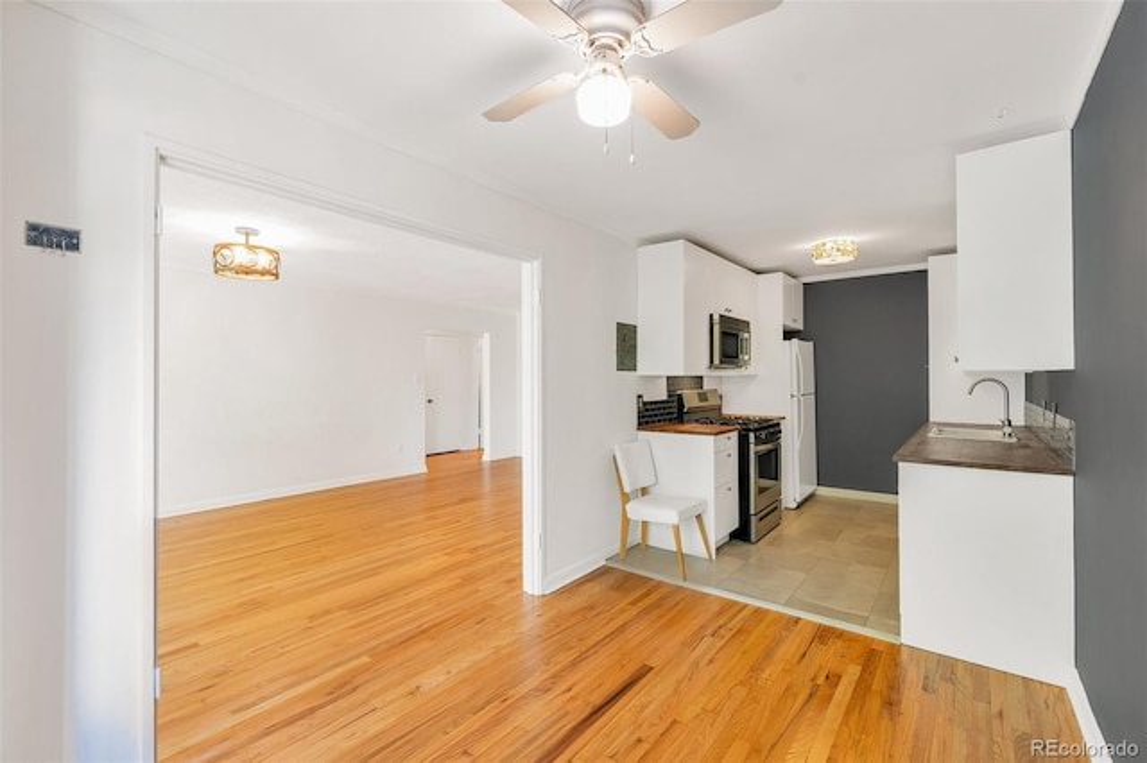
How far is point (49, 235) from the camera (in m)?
1.501
